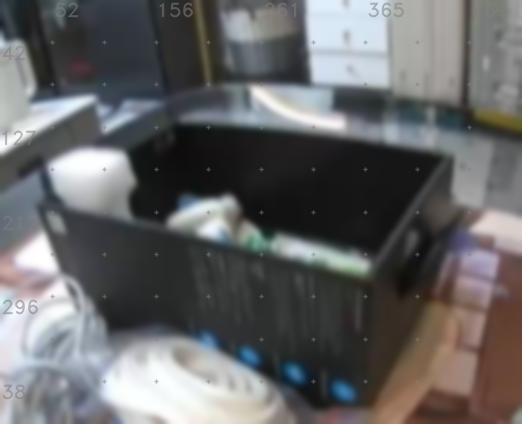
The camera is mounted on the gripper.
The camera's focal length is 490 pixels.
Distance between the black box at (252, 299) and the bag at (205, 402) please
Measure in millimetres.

About 43 millimetres

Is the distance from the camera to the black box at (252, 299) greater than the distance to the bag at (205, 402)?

Yes

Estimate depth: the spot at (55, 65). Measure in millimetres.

About 2760 millimetres

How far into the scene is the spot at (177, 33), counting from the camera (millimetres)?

About 2306 millimetres

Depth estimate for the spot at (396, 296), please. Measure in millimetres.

About 177 millimetres

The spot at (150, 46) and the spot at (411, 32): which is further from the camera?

The spot at (150, 46)

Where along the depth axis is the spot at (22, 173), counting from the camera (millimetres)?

About 1014 millimetres

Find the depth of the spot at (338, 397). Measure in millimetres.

About 181 millimetres

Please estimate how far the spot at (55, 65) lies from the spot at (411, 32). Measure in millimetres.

About 2088 millimetres

